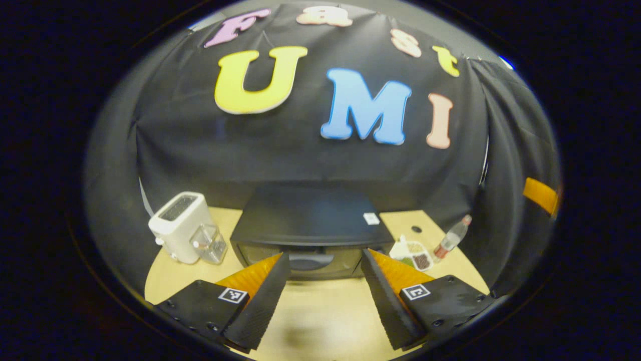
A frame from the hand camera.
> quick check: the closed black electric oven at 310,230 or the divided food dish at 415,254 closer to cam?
closed black electric oven
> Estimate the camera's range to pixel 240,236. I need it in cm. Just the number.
27.1
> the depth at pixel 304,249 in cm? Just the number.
27.3
